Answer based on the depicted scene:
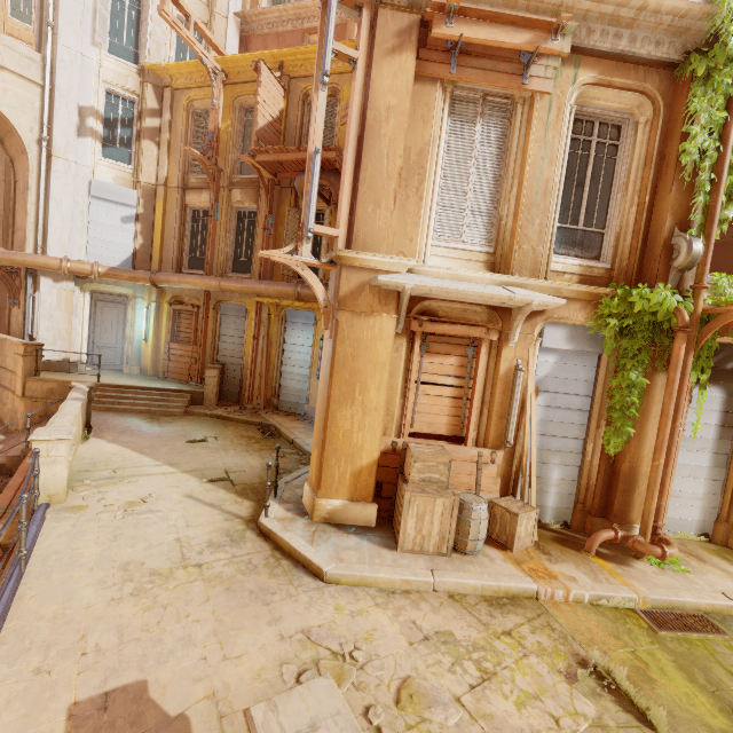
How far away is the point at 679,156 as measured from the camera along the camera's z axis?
6113 millimetres

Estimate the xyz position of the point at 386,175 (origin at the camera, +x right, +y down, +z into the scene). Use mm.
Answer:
(329, -3128, 6012)

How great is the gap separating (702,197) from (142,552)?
10250mm

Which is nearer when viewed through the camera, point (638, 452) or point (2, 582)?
point (2, 582)

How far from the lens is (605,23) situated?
19.7ft

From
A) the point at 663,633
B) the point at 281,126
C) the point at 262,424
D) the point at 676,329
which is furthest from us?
the point at 281,126

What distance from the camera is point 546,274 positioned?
21.8ft

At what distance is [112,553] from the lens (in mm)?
5074

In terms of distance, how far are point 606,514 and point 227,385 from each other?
1321 centimetres

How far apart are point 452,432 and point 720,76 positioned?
23.5 ft

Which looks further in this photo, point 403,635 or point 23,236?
point 23,236

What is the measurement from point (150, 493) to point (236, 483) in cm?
155

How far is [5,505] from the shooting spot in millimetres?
6848

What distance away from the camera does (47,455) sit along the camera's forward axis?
236 inches

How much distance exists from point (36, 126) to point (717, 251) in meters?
24.6

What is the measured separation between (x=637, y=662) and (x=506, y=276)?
17.8 feet

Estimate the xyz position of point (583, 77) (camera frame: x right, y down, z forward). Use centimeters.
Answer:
(370, -493, 625)

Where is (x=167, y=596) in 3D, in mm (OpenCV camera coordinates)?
(-2400, 2773, 4426)

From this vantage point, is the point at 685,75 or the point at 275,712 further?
the point at 685,75

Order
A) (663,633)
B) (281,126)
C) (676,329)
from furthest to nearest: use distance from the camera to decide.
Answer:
(281,126)
(676,329)
(663,633)

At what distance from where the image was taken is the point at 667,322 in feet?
20.4

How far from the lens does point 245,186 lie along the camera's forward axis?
47.1 ft

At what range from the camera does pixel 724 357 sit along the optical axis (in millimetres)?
6934
